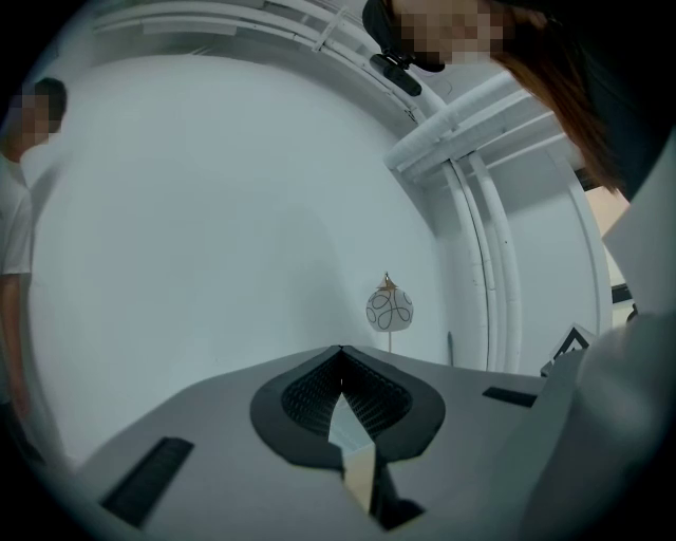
Q1. What is the depth value of the spot at pixel (442, 209)? Report lengths in mm. Roughly is fine.
A1. 1155 millimetres.

Q2. Where along the depth axis is the spot at pixel (287, 288), counting from the camera? Report lengths in mm. Roughly is fine.
A2. 489 millimetres.

Q3. Is the distance from the camera to the spot at pixel (350, 267) greater than the distance to the spot at pixel (379, 234)?
A3. No.

